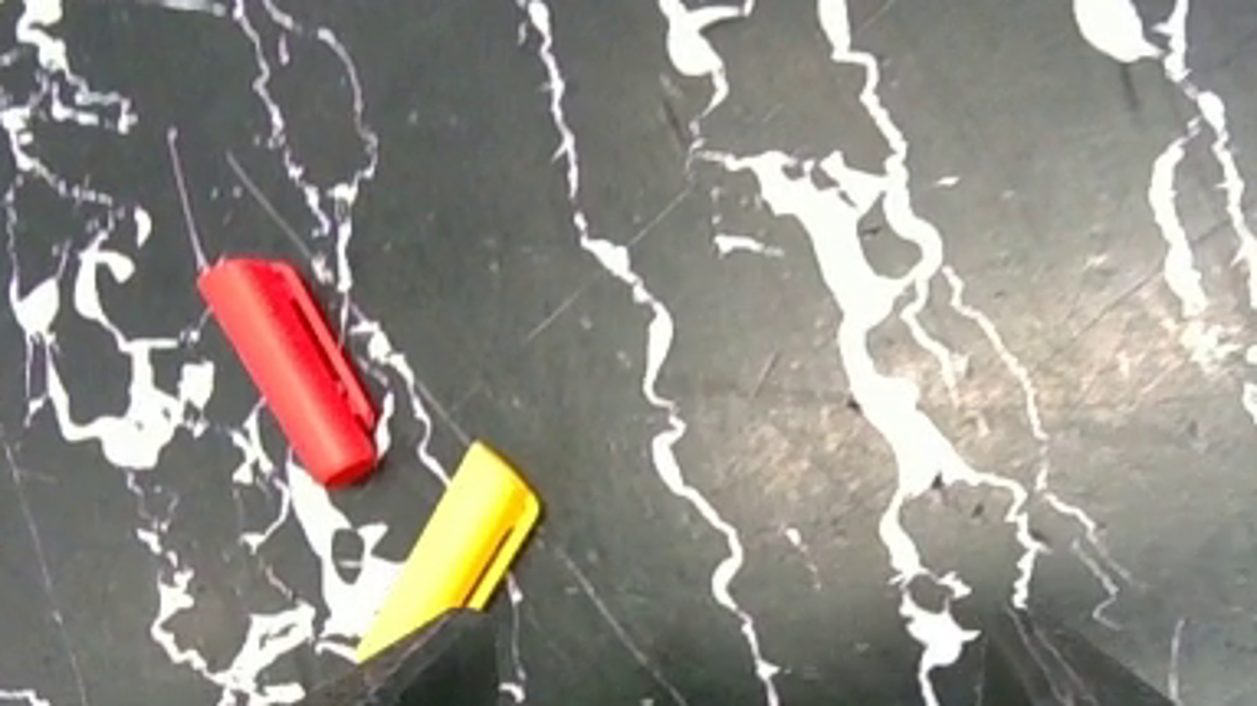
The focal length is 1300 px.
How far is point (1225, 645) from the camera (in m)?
0.206
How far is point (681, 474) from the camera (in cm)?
21.7
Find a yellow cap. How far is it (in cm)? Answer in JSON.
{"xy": [451, 550], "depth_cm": 21.0}
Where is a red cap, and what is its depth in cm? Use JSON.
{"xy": [287, 369], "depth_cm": 21.4}
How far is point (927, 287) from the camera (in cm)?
21.4
